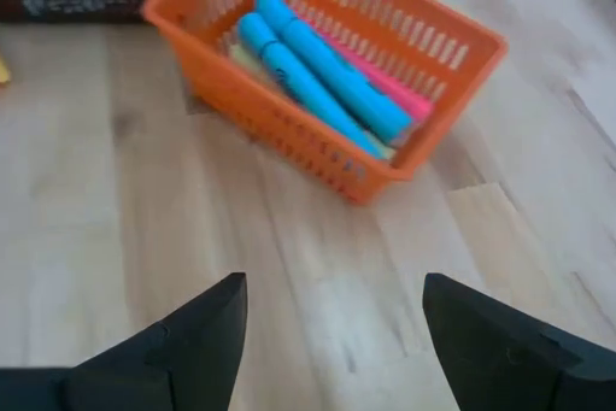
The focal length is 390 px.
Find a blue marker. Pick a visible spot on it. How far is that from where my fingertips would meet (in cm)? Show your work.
Where the fingertips would meet: pixel (337, 285), depth ≈ 10.9 cm
Blue marker: pixel (376, 110), depth ≈ 20.2 cm
Ahead = object depth - fingertip depth = 20.2 - 10.9 = 9.3 cm
Right of the fingertips ≈ 2.9 cm
Down from the fingertips ≈ -7.5 cm
Total distance = √(ahead² + right² + down²) = √(9.3² + 2.9² + (-7.5)²) = 12.3 cm
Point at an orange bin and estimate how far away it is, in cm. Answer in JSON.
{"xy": [433, 48], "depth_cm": 22.3}
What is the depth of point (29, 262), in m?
0.186
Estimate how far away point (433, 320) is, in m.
0.099
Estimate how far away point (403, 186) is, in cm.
22.4
